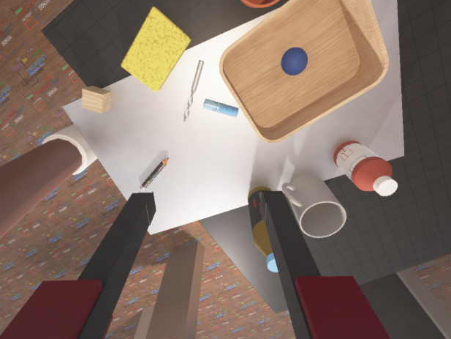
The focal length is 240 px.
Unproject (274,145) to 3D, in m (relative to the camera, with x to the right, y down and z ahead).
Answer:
(0.101, -0.048, 0.489)

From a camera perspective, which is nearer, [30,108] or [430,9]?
[430,9]

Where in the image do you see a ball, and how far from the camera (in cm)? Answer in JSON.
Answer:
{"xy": [294, 61], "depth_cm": 37.7}

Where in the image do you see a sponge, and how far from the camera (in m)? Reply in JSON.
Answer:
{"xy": [156, 49], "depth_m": 0.386}

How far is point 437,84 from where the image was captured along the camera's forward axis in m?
0.44

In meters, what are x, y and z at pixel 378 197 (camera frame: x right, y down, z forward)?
(0.353, 0.064, 0.546)

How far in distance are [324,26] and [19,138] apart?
180.2 centimetres

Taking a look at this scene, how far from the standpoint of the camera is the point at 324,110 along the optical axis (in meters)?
0.39

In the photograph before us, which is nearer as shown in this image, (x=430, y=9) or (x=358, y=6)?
(x=358, y=6)

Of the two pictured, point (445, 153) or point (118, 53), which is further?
point (445, 153)

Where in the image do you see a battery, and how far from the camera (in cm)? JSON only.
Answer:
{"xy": [221, 108], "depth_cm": 43.6}

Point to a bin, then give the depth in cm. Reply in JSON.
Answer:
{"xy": [328, 73], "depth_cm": 42.4}

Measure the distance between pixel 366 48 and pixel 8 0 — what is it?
1623 mm

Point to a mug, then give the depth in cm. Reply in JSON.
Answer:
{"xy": [318, 214], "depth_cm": 51.6}

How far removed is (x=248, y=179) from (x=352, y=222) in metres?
0.28

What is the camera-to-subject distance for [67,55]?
0.41m

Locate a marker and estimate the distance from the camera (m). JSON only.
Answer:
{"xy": [154, 174], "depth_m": 0.505}

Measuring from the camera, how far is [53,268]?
198.2cm

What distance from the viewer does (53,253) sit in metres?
1.90

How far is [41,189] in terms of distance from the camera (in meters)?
0.36

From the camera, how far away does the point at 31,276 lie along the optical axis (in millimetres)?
2028

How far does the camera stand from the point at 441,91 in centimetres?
44.2

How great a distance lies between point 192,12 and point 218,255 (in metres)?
1.80
